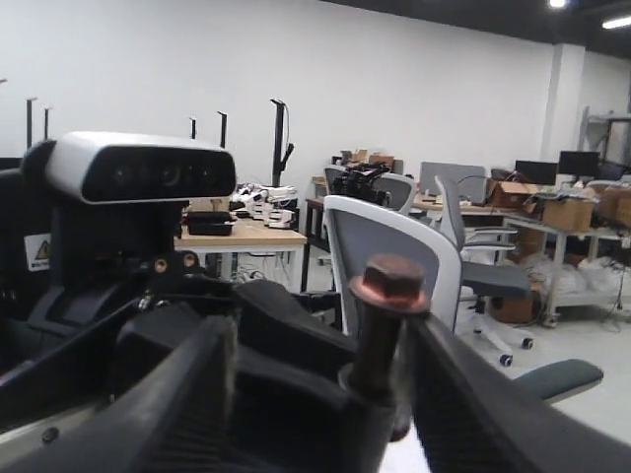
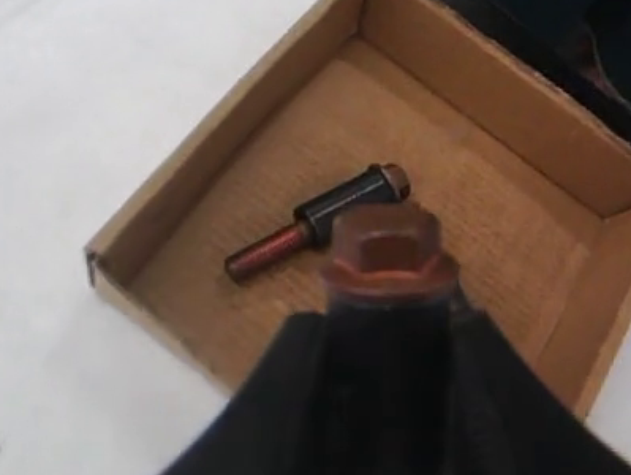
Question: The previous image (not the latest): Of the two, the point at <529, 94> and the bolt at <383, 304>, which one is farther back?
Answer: the point at <529, 94>

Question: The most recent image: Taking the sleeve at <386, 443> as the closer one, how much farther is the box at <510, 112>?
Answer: 0.20 m

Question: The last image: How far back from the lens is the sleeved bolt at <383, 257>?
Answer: 0.11 m

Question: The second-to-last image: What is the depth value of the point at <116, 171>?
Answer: 0.18 m

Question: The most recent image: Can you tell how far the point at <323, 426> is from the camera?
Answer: 0.11 m

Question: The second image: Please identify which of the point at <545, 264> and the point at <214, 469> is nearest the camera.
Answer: the point at <214, 469>

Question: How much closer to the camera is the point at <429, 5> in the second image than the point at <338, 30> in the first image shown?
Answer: 4.83 m

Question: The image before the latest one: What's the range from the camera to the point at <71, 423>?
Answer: 0.14 m

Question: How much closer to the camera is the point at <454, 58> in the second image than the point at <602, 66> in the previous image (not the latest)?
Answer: 6.07 m

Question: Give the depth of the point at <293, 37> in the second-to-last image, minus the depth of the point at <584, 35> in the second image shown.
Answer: 3.88 m

